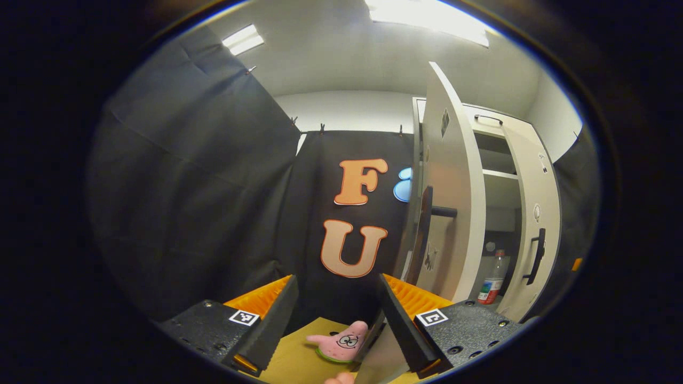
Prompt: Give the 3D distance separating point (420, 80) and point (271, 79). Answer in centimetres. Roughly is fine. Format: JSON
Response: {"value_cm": 215}

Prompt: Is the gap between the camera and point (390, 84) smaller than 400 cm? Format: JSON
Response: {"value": true}

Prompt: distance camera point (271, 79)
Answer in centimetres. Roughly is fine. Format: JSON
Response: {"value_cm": 194}

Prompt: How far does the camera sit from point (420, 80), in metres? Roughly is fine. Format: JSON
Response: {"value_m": 1.40}

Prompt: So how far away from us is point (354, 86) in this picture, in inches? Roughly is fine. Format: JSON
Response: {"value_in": 73}

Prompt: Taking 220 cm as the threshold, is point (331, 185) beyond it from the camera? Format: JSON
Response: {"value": false}

